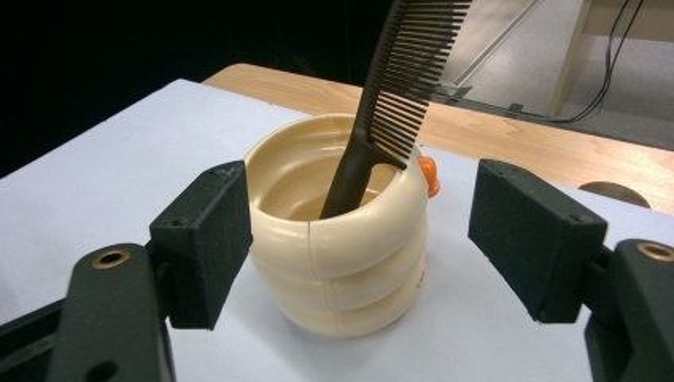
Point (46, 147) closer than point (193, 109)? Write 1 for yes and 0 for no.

0

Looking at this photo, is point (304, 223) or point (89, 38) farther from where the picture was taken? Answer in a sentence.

I think point (89, 38).

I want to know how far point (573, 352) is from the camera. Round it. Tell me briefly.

About 18 centimetres from the camera.

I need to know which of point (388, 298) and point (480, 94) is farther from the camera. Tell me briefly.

Farther: point (480, 94)

